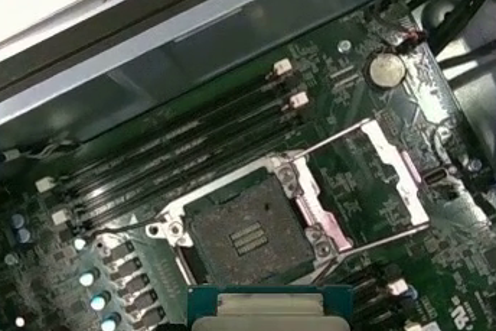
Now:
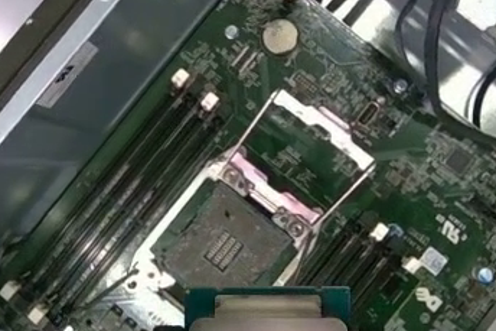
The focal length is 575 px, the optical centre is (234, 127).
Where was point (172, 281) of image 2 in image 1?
[190, 243]
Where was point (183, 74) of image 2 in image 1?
[287, 65]
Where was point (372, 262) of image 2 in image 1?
[376, 311]
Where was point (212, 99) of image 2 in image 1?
[302, 98]
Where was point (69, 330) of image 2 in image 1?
[80, 244]
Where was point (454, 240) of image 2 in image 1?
[459, 326]
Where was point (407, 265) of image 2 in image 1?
[409, 328]
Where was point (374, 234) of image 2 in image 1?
[392, 287]
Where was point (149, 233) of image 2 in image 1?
[189, 191]
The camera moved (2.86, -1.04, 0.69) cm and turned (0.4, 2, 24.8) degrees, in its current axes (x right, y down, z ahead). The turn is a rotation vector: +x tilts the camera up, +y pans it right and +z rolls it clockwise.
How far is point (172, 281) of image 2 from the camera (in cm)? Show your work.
Same point in image 1: (190, 243)
Lens distortion: small
Corrected for the turn = (190, 243) rotated by (-0.4, -2, -24.8) degrees = (224, 259)
Disparity in x = 224 - 172 = 52 px
Pixels from centre = 224 - 234 = -10 px
Depth = (focal length * move right - pixels from centre * move ahead) / disparity = (575 * 2.86 - (-10) * 0.69) / 52 = (1644.5 - (-6.9)) / 52 = 1651.4 / 52 = 31.8 cm
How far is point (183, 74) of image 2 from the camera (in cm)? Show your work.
Same point in image 1: (287, 65)
Lens distortion: small
Corrected for the turn = (287, 65) rotated by (-0.4, -2, -24.8) degrees = (237, 57)
Disparity in x = 237 - 183 = 54 px
Pixels from centre = 237 - 234 = 3 px
Depth = (focal length * move right - pixels from centre * move ahead) / disparity = (575 * 2.86 - 3 * 0.69) / 54 = (1644.5 - 2.07) / 54 = 1642.43 / 54 = 30.4 cm
